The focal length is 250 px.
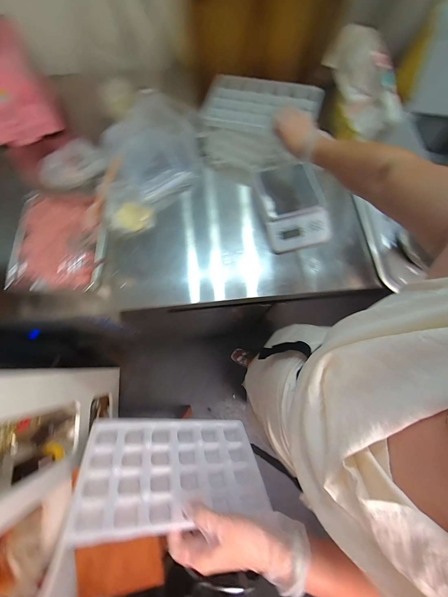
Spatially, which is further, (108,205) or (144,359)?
(144,359)

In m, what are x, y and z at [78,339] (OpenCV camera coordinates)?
(-0.639, 0.182, 1.107)

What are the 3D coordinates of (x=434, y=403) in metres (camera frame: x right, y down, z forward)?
(0.142, 0.071, 0.170)

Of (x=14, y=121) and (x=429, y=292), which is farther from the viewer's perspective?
(x=14, y=121)

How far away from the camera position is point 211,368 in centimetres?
139.7

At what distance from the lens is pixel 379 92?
1.969ft

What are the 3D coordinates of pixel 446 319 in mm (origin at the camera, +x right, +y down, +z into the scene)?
(158, 15, 178)

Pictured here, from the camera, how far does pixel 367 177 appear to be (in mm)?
378

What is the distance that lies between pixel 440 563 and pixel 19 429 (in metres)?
1.055

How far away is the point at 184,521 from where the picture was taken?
31.1 centimetres

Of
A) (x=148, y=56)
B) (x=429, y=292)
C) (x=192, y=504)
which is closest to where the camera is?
(x=429, y=292)

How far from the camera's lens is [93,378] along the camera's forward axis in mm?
1054

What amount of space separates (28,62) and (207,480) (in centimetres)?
106.0

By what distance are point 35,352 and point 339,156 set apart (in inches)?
40.42

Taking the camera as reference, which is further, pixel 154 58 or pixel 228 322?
pixel 228 322

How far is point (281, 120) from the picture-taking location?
513mm

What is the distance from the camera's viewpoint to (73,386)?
3.027 ft

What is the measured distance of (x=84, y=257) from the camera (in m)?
0.597

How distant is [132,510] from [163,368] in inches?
42.51

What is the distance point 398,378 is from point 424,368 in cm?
2.0

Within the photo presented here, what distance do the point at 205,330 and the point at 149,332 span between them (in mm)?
298

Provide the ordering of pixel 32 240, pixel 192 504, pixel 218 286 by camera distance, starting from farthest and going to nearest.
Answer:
pixel 218 286 → pixel 32 240 → pixel 192 504

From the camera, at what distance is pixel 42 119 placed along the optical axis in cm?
71.2
